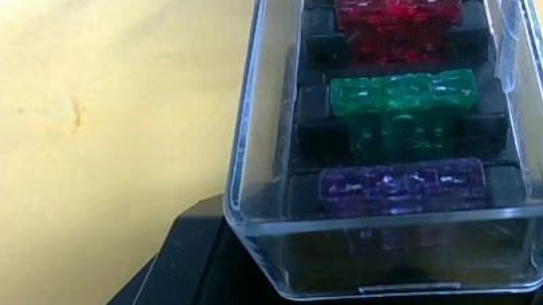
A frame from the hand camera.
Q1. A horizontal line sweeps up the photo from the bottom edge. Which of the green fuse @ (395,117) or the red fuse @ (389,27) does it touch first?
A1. the green fuse

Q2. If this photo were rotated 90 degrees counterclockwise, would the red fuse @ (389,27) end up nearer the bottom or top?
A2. top

